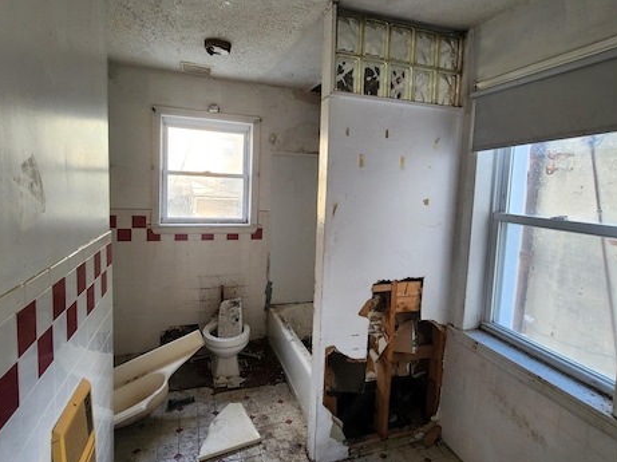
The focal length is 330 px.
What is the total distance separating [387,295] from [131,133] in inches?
87.7

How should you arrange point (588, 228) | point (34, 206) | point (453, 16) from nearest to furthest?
point (34, 206) → point (588, 228) → point (453, 16)

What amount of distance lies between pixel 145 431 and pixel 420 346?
5.51 ft

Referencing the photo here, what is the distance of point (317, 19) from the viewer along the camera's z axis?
65.3 inches

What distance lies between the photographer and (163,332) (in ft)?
9.11

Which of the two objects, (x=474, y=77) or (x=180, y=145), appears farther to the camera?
(x=180, y=145)

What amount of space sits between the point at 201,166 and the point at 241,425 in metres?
1.92

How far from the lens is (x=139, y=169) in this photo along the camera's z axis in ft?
8.47

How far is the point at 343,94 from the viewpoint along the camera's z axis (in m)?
1.55

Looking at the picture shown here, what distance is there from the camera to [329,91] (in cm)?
155

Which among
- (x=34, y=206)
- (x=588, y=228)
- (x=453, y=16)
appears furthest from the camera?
(x=453, y=16)

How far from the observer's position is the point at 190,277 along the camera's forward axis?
2.80 metres

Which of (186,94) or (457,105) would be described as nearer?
(457,105)

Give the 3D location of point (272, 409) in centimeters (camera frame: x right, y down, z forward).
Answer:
(-23, 115, 222)

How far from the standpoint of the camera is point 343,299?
1.72m

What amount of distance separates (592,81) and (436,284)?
1.15 metres

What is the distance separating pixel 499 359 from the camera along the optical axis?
62.1 inches

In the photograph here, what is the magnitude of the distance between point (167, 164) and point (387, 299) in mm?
2034

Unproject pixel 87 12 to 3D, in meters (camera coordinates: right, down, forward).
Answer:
(-0.77, -0.76, 1.12)

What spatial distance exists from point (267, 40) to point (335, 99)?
2.37 feet

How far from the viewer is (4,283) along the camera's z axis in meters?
0.69

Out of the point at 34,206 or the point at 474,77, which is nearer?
the point at 34,206

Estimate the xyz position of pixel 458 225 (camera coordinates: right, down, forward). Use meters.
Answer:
(0.84, -0.04, 1.83)
